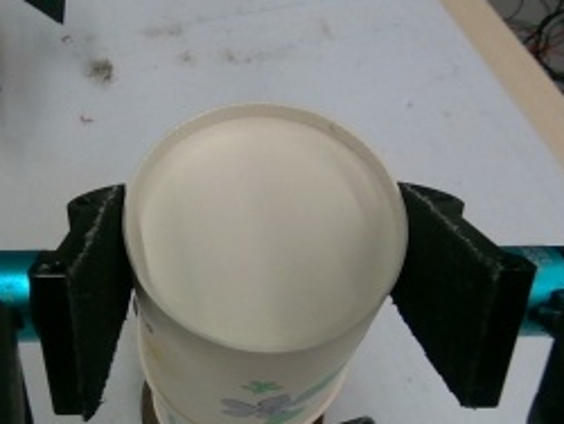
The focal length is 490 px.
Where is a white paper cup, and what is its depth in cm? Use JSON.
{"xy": [265, 219], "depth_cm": 10.0}
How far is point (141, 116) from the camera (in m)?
0.398
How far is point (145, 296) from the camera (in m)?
0.093
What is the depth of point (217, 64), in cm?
42.9
